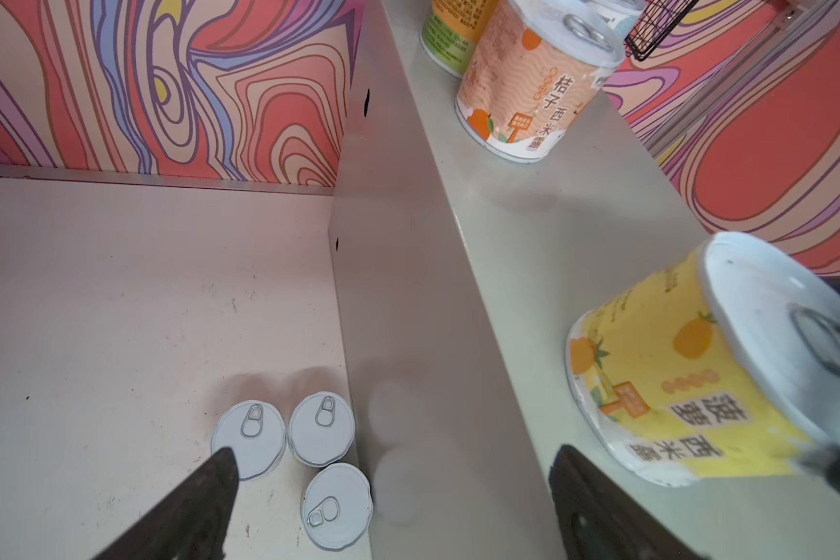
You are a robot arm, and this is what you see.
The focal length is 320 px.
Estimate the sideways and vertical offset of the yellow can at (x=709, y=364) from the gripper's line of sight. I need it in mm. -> 100 mm to the right and 21 mm up
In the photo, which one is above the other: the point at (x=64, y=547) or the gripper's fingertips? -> the gripper's fingertips
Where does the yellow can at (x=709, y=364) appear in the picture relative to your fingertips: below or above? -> above
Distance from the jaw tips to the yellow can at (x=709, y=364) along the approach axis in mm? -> around 17 mm
